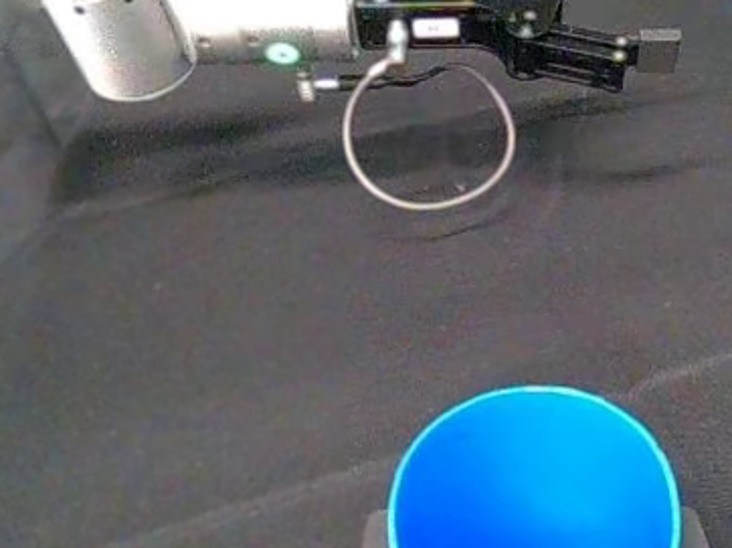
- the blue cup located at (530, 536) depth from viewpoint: 19.1 centimetres
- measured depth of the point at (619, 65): 33.7 centimetres
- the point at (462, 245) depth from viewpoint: 39.3 centimetres
